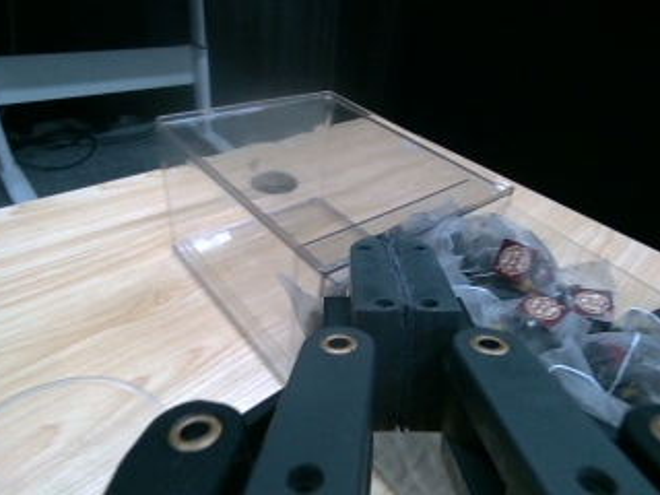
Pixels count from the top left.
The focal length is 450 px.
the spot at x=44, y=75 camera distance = 1427 mm
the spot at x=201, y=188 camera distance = 281 mm
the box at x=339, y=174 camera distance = 416 mm
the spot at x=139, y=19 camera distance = 1654 mm
